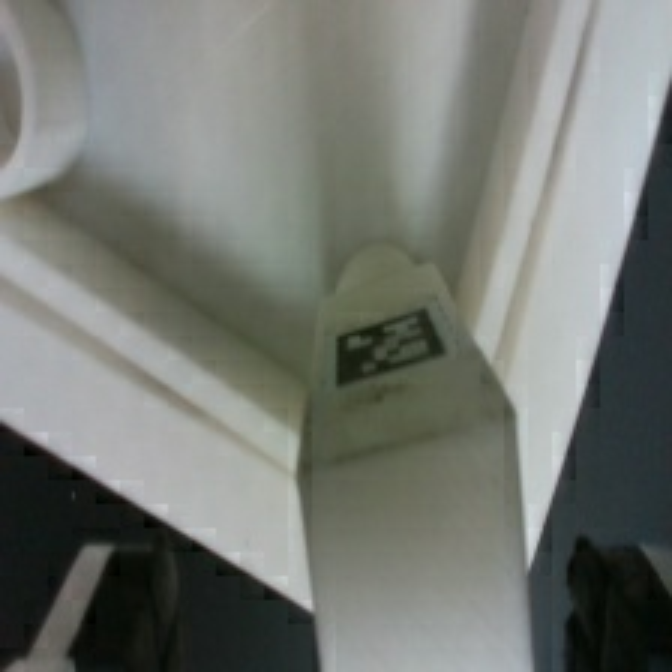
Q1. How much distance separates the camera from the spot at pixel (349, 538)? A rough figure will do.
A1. ~0.07 metres

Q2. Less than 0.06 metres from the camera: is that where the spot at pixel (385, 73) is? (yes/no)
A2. no

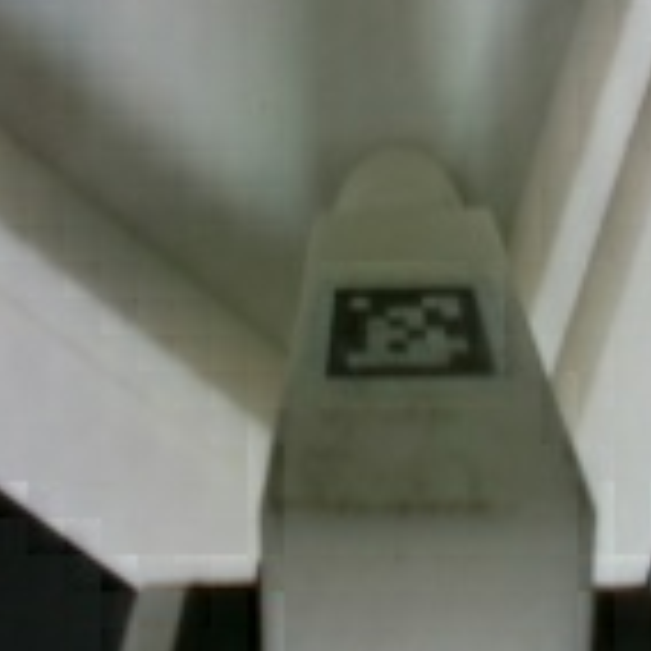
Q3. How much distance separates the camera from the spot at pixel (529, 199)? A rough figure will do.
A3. ~0.15 metres

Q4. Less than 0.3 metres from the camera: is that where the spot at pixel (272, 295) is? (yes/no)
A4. yes

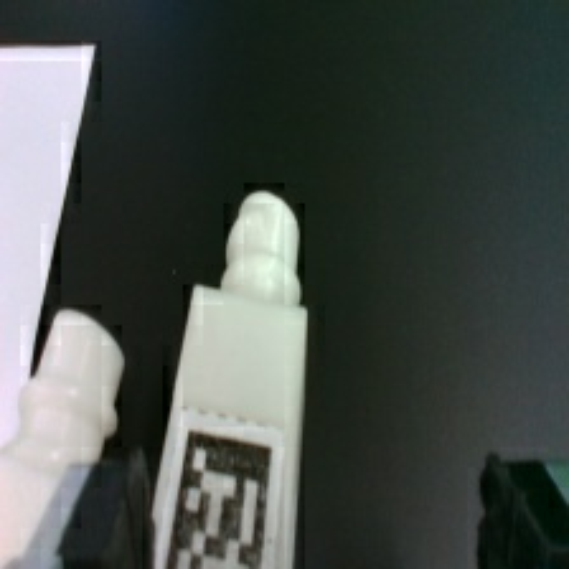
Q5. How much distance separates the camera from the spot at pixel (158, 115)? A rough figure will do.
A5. ~0.17 metres

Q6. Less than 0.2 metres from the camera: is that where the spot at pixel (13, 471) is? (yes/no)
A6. yes

